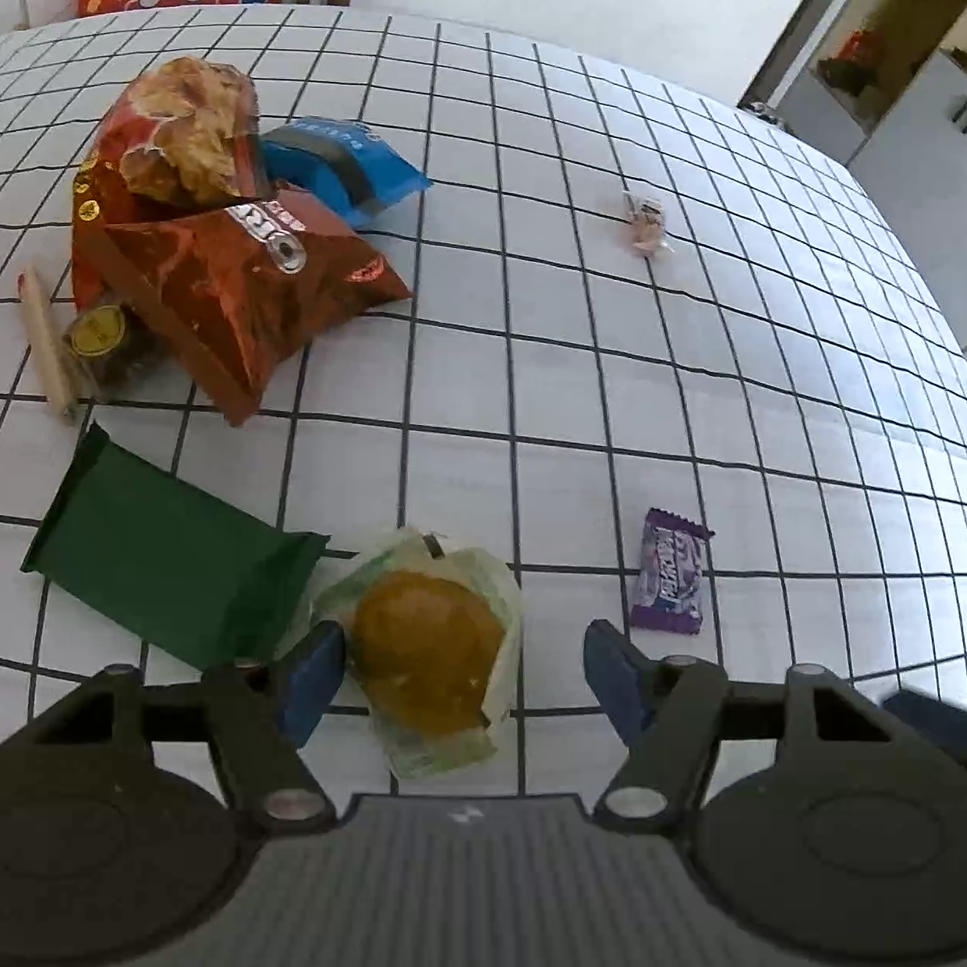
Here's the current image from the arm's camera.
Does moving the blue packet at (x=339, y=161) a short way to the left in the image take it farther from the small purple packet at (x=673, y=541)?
yes
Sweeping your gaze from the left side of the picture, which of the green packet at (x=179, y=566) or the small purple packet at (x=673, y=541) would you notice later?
the small purple packet
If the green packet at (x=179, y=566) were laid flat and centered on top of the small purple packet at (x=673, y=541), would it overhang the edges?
yes
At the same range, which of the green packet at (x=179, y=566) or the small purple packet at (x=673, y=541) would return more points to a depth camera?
the green packet
